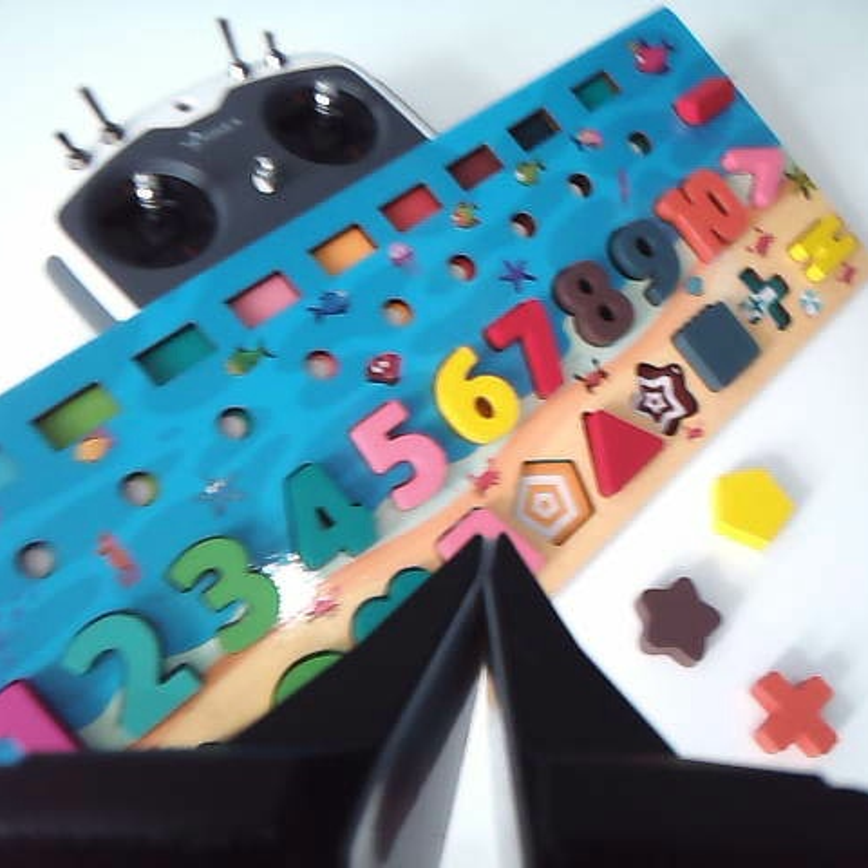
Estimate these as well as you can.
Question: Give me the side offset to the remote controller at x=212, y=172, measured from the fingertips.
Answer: Left: 5.4 in

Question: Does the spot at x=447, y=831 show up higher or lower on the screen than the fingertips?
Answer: Lower

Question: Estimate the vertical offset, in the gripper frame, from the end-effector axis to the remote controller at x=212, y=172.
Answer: Up: 0.9 in

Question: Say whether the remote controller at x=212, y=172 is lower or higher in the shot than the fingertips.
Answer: Higher

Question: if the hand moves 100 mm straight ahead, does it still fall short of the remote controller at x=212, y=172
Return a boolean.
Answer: True

